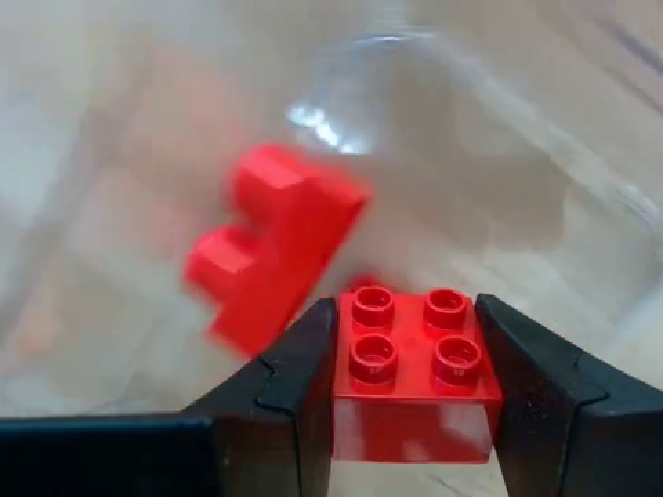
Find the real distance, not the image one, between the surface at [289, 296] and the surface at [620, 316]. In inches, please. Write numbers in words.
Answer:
Five inches.
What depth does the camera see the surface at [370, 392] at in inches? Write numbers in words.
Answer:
Three inches.
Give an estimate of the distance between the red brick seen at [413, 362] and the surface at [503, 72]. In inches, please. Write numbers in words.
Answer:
Four inches.
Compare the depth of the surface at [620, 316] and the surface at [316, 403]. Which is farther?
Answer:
The surface at [620, 316].
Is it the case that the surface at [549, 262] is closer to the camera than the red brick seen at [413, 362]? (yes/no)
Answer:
No.
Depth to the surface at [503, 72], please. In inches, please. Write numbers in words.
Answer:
Six inches.
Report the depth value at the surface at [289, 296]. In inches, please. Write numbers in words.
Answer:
Five inches.
